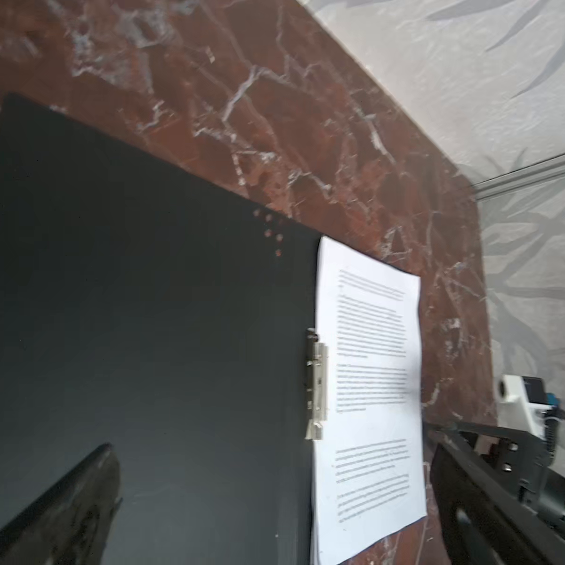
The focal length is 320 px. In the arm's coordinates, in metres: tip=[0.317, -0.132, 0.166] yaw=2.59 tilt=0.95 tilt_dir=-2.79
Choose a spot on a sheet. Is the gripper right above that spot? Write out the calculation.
Sheet: at (367, 452)
Spot straight below the gripper: (117, 410)
Error right in the picture: about 0.273 m
Error up in the picture: about -0.067 m
Picture right, in the arm's axes = (cos(yaw), sin(yaw)) = (cos(2.59), sin(2.59)) = (-0.852, 0.524)
Picture up, in the arm's axes = (-sin(yaw), cos(yaw)) = (-0.524, -0.852)
Move = error right * picture right + error up * picture up = 0.273 * (-0.852, 0.524) + (-0.067) * (-0.524, -0.852) = (-0.197, 0.200) m
Goal = tip + move = (0.317, -0.132) + (-0.197, 0.200) = (0.120, 0.068) m
Length of the move = sqrt((-0.197)^2 + 0.200^2) = 0.281 m
Lined up (within 0.02 m)? 0.281 >= 0.02, so no
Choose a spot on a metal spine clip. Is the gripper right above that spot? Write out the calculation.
Metal spine clip: at (318, 351)
Spot straight below the gripper: (117, 410)
Error right in the picture: about 0.189 m
Error up in the picture: about 0.036 m
Picture right, in the arm's axes = (cos(yaw), sin(yaw)) = (cos(2.59), sin(2.59)) = (-0.852, 0.524)
Picture up, in the arm's axes = (-sin(yaw), cos(yaw)) = (-0.524, -0.852)
Move = error right * picture right + error up * picture up = 0.189 * (-0.852, 0.524) + 0.036 * (-0.524, -0.852) = (-0.180, 0.068) m
Goal = tip + move = (0.317, -0.132) + (-0.180, 0.068) = (0.137, -0.064) m
Length of the move = sqrt((-0.180)^2 + 0.068^2) = 0.192 m
Lined up (within 0.02 m)? 0.192 >= 0.02, so no
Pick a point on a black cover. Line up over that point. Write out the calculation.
Black cover: at (129, 314)
Spot straight below the gripper: (117, 410)
Error right in the picture: about 0.002 m
Error up in the picture: about 0.058 m
Picture right, in the arm's axes = (cos(yaw), sin(yaw)) = (cos(2.59), sin(2.59)) = (-0.852, 0.524)
Picture up, in the arm's axes = (-sin(yaw), cos(yaw)) = (-0.524, -0.852)
Move = error right * picture right + error up * picture up = 0.002 * (-0.852, 0.524) + 0.058 * (-0.524, -0.852) = (-0.032, -0.048) m
Goal = tip + move = (0.317, -0.132) + (-0.032, -0.048) = (0.285, -0.180) m
Length of the move = sqrt((-0.032)^2 + (-0.048)^2) = 0.058 m
Lined up to begin with (within 0.02 m)? 0.058 >= 0.02, so no
